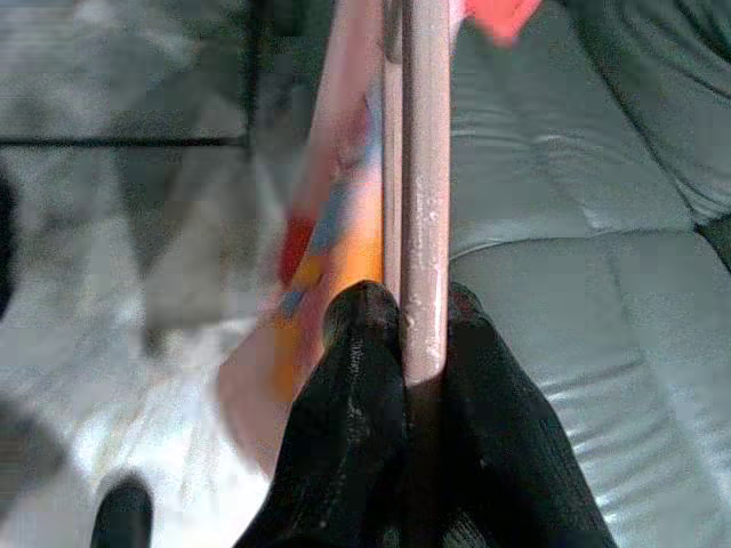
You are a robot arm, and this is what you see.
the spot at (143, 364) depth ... 73 cm.
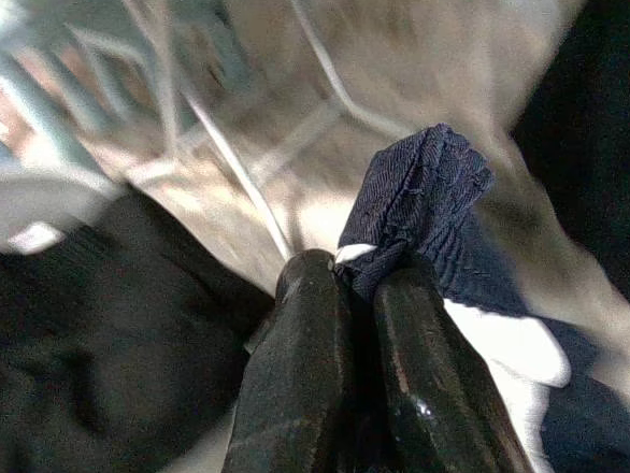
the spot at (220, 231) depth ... 100 cm.
